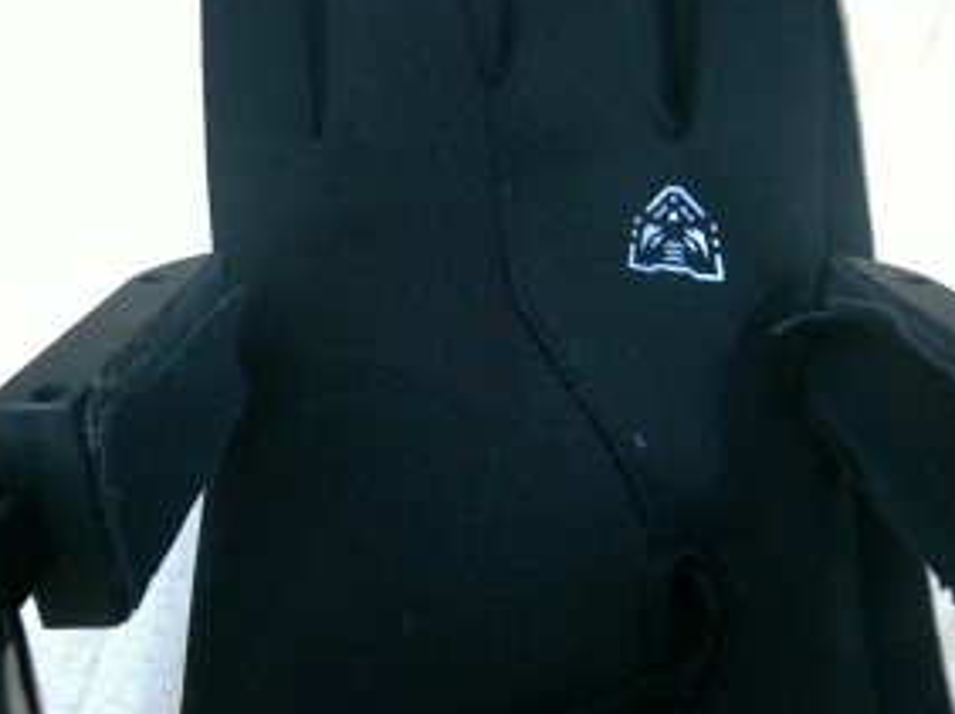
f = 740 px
Is the width of the small white logo over 0.97 in?
no
Is the glove down or up from the small white logo, going by the image?
down
For horizontal centring in the photo, must the small white logo travel left or right?
left
